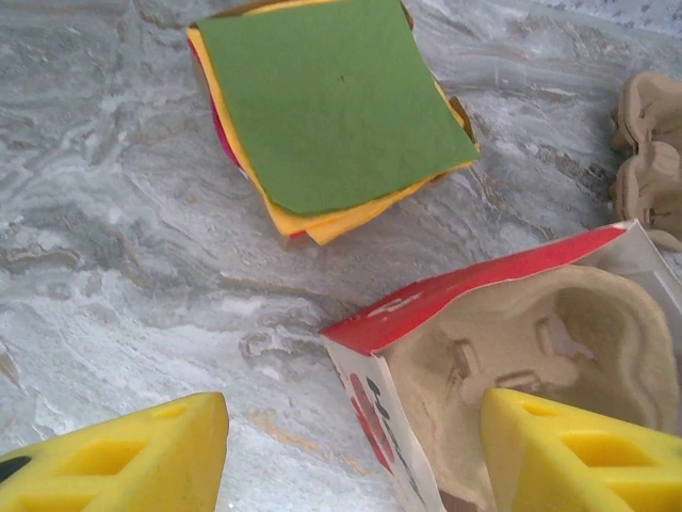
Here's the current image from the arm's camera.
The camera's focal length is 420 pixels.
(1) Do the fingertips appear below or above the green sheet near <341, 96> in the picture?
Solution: below
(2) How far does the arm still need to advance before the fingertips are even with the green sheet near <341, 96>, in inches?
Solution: 13.2 inches
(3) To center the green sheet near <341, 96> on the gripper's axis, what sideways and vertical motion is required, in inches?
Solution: left 0.4 inches, up 1.6 inches
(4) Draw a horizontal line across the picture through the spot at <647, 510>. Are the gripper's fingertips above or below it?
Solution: above
